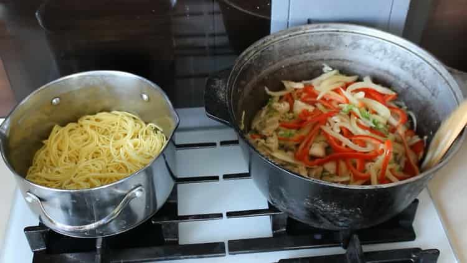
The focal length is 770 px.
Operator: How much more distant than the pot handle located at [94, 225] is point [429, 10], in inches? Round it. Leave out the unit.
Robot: 6
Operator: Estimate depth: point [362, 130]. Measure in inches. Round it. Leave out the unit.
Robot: 38
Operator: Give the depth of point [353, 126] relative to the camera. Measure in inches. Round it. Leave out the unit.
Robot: 38
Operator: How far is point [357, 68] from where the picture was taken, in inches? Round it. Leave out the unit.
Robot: 40
